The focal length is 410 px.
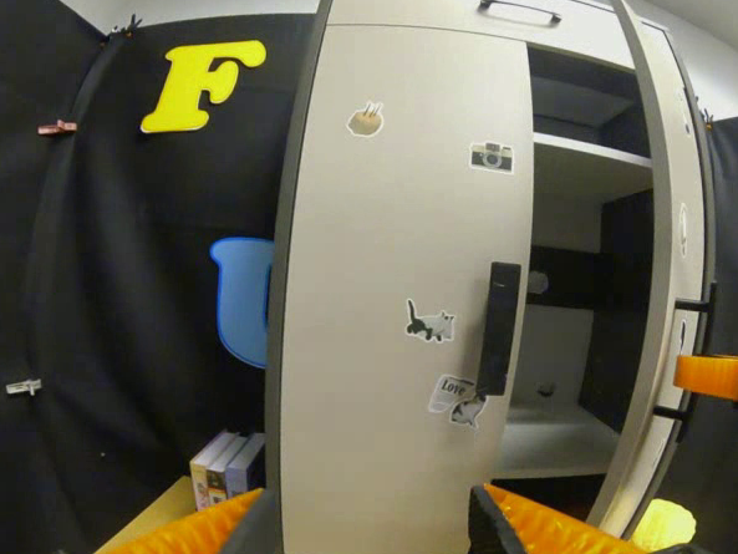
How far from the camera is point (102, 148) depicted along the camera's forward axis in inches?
30.43

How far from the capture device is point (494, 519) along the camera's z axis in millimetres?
104

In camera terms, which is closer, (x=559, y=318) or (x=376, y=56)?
(x=376, y=56)

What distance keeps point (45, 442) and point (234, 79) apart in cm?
112.8

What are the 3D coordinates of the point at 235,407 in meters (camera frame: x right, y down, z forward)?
(-0.304, 0.331, 0.821)

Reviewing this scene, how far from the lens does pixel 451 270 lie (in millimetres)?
405

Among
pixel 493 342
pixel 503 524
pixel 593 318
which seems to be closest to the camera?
pixel 503 524

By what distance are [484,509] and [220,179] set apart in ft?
2.836

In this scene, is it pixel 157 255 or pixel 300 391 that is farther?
pixel 157 255

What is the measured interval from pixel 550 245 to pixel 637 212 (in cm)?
18.5

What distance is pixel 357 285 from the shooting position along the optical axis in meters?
0.409

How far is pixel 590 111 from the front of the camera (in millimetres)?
595

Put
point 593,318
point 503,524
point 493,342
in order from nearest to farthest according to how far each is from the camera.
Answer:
point 503,524 < point 493,342 < point 593,318

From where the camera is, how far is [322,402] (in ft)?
1.357

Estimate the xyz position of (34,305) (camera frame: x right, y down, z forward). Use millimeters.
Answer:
(-802, 55, 704)

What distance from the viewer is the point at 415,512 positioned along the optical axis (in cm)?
41.4

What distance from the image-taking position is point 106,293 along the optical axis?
0.791 meters

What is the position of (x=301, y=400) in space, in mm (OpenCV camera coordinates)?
(-75, 153, 414)

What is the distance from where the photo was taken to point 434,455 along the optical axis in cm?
41.1

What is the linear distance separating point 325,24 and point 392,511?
713 mm

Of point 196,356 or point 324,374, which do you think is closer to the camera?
point 324,374

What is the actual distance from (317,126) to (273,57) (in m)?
0.610

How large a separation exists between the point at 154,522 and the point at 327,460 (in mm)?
565
